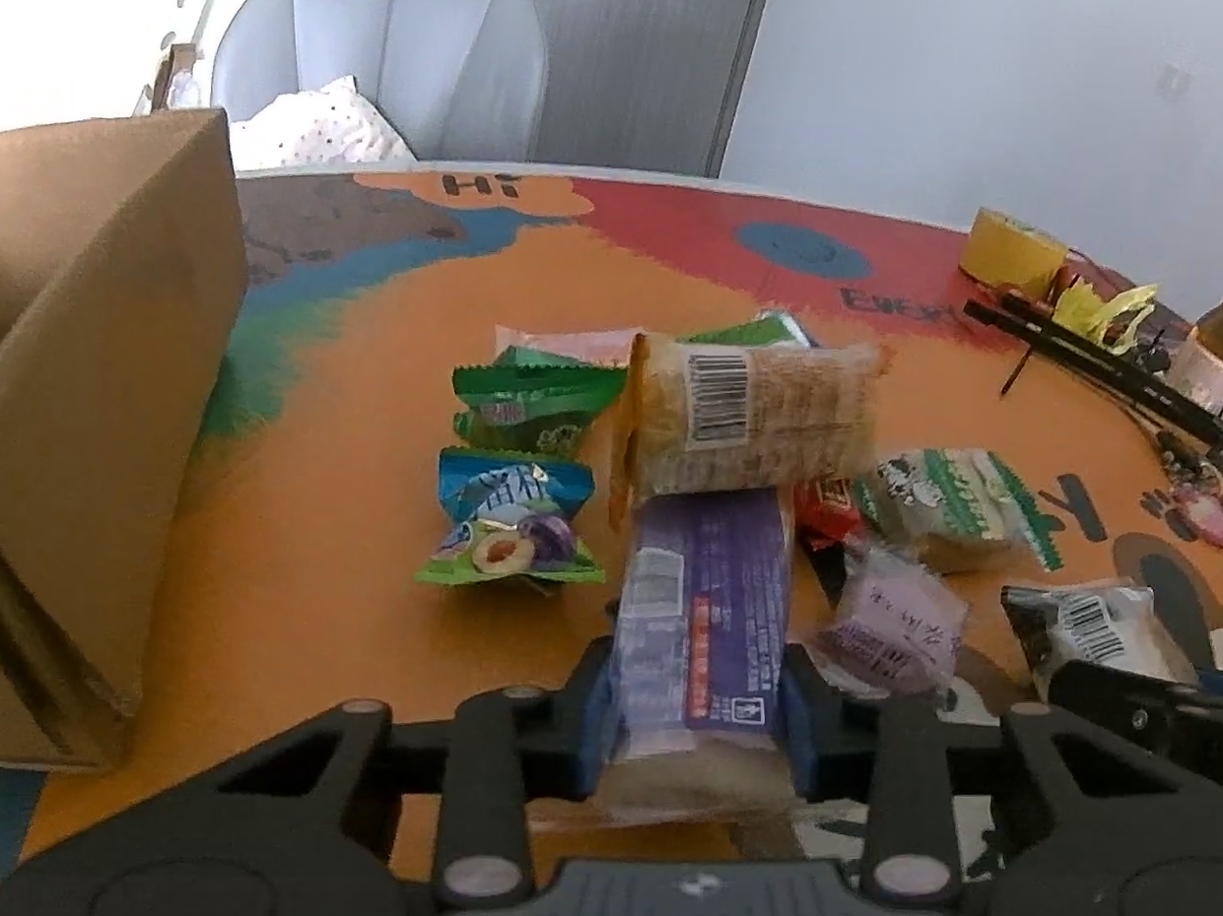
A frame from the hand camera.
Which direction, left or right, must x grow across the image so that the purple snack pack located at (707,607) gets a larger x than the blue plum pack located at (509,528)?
Right

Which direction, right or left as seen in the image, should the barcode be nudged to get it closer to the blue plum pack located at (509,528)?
Left

